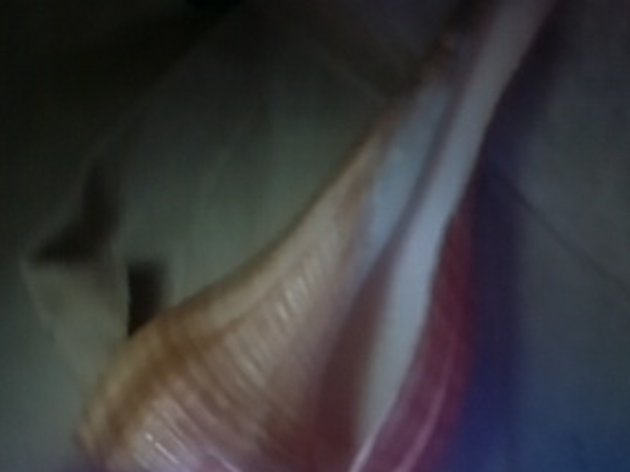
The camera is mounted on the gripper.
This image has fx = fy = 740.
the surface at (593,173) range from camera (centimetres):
8.4
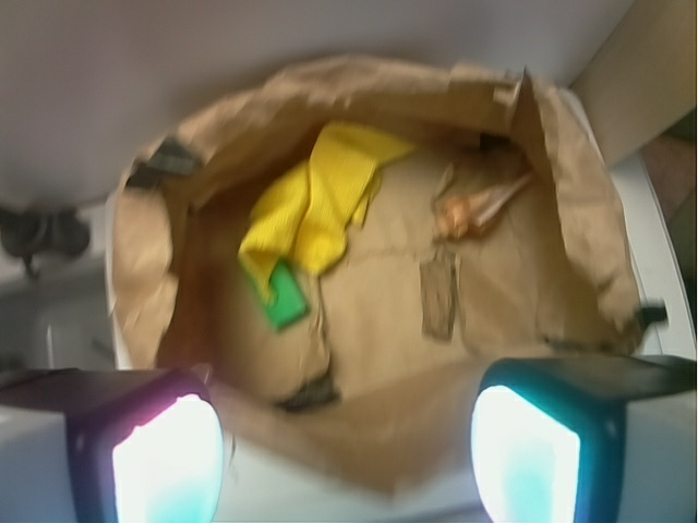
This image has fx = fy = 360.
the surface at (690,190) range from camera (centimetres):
33.7
